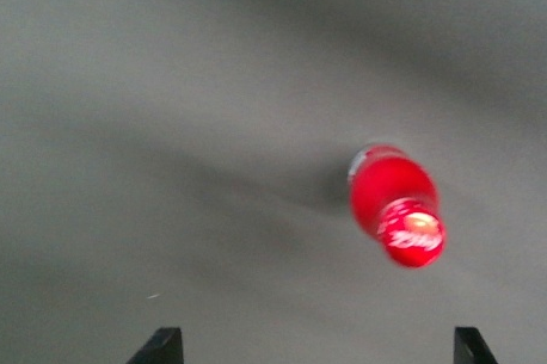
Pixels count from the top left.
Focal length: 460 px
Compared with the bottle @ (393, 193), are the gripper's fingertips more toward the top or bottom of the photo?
Bottom.
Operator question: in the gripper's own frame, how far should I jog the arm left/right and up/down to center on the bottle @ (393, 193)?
1.4 inches to the right, then 1.4 inches up.
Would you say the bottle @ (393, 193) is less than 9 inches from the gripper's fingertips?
Yes.
